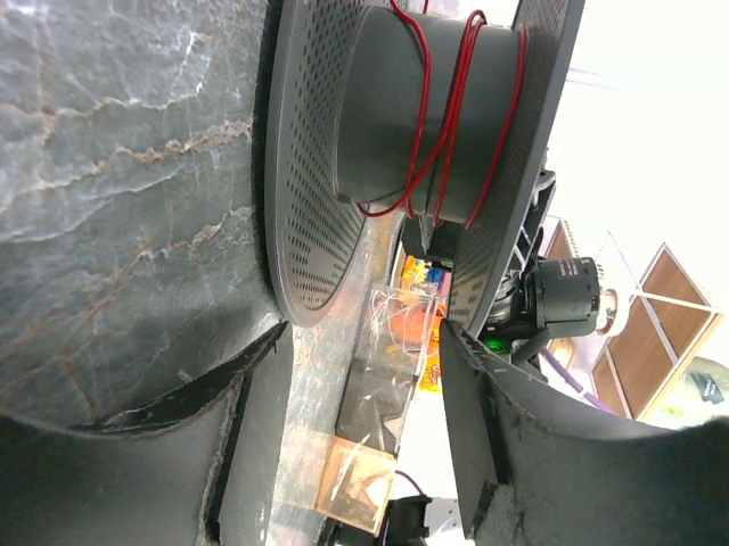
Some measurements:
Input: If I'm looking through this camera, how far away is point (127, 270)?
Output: 3.1 inches
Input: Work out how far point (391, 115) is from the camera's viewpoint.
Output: 6.2 inches
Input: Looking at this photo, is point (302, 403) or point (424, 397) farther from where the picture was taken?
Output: point (424, 397)
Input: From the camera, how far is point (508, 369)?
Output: 4.0 inches
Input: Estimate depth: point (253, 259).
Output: 5.3 inches
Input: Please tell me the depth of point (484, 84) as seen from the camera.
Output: 5.7 inches
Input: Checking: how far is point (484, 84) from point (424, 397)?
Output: 33.3 inches
